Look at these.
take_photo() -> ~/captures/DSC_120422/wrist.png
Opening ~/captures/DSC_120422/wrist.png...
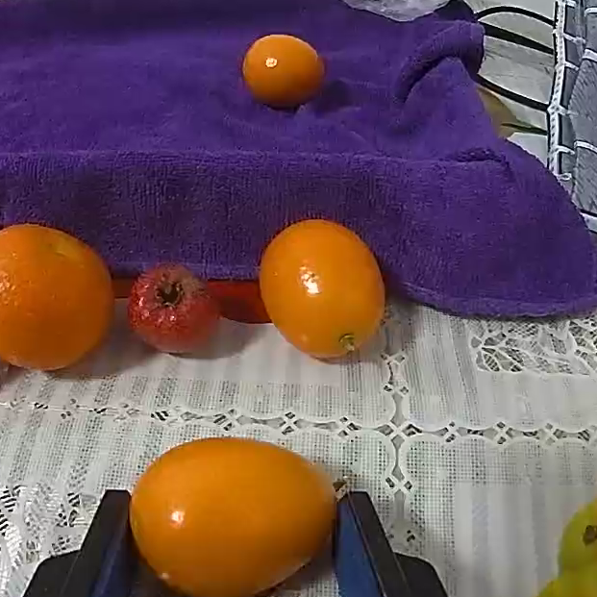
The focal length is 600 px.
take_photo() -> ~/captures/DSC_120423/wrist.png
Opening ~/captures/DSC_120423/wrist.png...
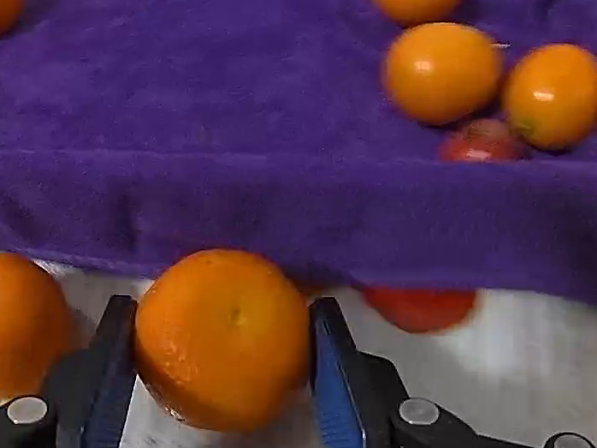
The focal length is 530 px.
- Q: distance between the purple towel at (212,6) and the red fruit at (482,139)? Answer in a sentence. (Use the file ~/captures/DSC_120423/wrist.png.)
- The vector from the purple towel at (212,6) to the red fruit at (482,139) has a length of 0.134 meters.
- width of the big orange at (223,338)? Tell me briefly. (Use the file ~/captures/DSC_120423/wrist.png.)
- In reality, the big orange at (223,338) is 0.036 meters wide.
